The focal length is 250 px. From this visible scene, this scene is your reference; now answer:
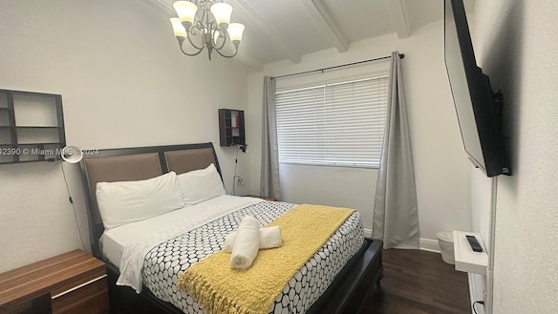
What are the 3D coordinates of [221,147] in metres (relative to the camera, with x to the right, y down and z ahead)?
(-0.87, -0.15, 3.78)

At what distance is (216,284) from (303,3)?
2.55 metres

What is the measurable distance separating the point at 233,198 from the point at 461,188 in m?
2.56

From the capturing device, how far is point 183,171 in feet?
10.00

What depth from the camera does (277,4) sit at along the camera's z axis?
262cm

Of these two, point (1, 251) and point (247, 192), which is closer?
point (1, 251)

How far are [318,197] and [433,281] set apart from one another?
1694 millimetres

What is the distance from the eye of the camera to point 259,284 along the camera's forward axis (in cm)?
125

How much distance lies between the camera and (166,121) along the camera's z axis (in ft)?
9.98

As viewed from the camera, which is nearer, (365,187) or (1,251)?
(1,251)

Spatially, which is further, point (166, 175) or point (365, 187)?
point (365, 187)

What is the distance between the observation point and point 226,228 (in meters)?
2.05

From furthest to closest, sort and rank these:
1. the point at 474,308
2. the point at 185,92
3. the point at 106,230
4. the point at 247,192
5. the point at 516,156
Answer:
the point at 247,192
the point at 185,92
the point at 106,230
the point at 474,308
the point at 516,156

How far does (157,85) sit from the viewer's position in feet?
9.63

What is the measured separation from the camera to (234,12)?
2.81 m

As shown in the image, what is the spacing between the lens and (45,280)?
5.80ft

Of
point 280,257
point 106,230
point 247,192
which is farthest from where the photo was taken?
point 247,192

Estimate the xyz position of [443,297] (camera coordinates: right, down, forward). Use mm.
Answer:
(1400, 1190, 2116)

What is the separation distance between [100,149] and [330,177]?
8.97ft

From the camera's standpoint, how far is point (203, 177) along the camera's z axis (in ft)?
9.91

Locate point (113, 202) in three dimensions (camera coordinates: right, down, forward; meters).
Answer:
(-1.46, 0.40, 2.23)

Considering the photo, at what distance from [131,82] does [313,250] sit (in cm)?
254

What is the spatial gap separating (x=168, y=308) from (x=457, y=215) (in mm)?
2950
